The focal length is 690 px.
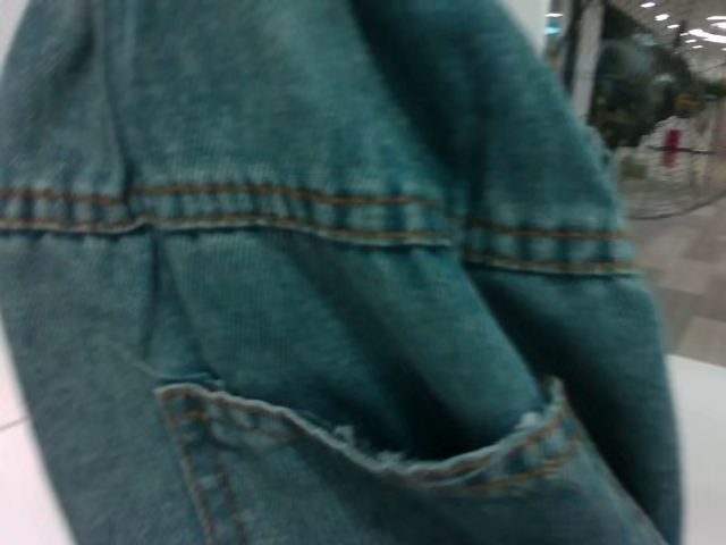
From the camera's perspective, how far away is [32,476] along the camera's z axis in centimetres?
35.2

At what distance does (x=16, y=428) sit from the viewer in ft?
1.292

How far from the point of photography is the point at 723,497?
381 mm

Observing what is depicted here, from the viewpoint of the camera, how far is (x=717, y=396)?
512mm
